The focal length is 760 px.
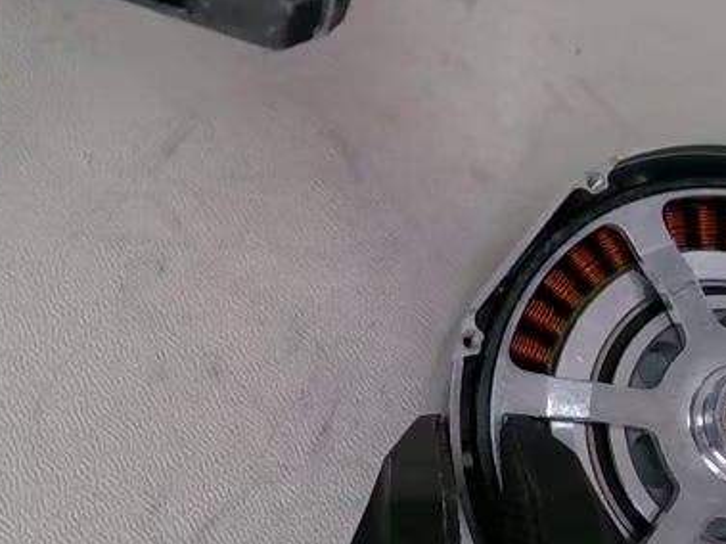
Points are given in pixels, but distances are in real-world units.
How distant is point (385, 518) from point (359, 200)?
0.245 feet

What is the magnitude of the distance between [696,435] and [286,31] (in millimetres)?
77

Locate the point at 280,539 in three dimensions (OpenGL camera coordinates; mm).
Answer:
(-13, -43, -120)

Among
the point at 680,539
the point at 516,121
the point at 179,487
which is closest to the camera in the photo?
the point at 680,539

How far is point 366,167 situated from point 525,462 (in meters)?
0.07

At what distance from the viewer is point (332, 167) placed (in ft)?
0.45

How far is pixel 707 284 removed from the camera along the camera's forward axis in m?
0.11

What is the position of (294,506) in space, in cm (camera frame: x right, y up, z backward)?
(-1.1, -3.9, -12.2)

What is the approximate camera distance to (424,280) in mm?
137

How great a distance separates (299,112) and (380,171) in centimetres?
1.8

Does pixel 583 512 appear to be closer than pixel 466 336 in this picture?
Yes

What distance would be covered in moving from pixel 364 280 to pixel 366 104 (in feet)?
0.11

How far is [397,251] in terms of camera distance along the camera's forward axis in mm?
137

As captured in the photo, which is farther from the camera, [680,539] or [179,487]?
[179,487]

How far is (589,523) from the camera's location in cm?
7.3

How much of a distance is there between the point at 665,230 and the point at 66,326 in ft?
0.32

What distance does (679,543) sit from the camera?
100 millimetres

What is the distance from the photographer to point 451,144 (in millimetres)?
145

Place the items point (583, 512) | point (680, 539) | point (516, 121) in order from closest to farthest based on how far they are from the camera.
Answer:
point (583, 512) → point (680, 539) → point (516, 121)

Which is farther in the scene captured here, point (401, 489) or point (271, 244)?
point (271, 244)

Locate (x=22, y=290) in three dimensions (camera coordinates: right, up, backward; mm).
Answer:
(-56, -3, -126)

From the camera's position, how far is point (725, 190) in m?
0.12

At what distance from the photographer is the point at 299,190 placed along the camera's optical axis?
13.6 centimetres
